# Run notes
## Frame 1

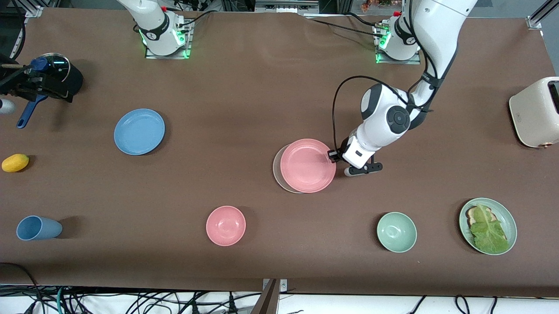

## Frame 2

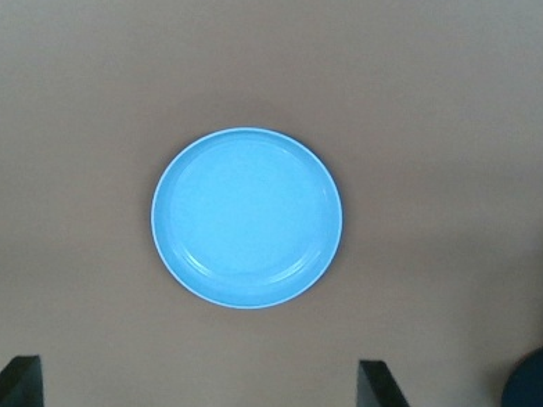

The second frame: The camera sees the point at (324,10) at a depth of 0.525 meters.
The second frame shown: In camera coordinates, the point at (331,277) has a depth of 0.611 meters.
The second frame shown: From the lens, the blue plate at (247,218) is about 0.582 meters away.
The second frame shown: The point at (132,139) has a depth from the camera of 0.558 meters.
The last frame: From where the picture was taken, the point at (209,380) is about 0.647 meters away.
